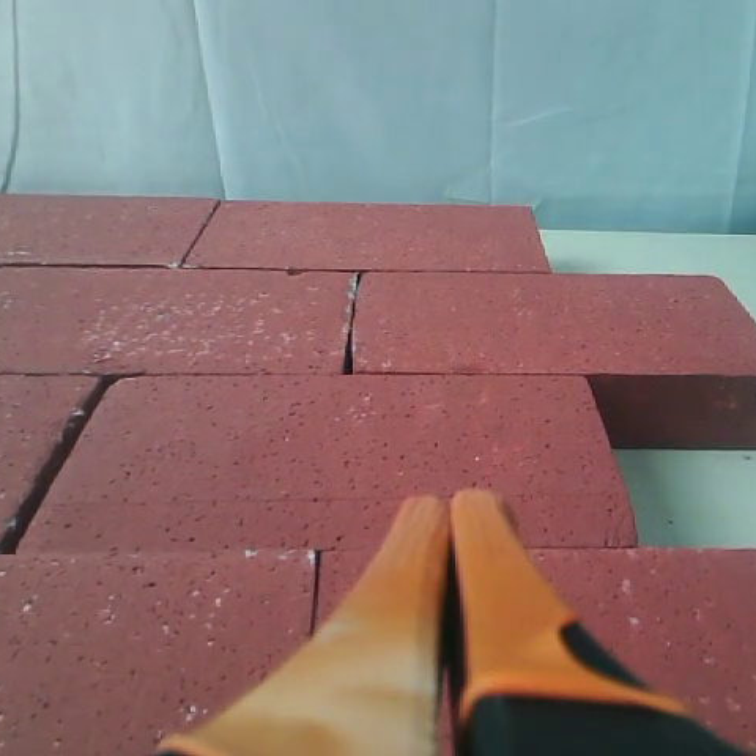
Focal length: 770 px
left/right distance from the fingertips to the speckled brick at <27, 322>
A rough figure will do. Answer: left 232 mm
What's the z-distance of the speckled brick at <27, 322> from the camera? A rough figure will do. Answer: around 428 mm
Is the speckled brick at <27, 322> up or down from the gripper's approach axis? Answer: down
